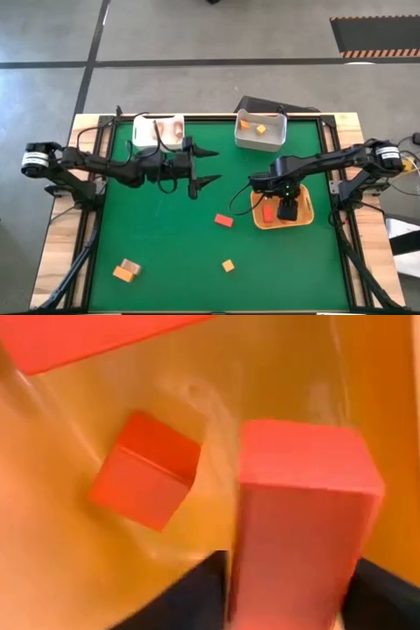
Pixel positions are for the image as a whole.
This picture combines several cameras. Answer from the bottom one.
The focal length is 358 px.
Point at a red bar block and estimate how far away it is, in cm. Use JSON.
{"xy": [296, 548], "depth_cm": 8.0}
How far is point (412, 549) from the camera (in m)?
0.129
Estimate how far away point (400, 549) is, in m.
0.135
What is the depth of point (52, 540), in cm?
14.0
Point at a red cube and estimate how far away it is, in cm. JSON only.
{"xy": [145, 470], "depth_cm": 13.5}
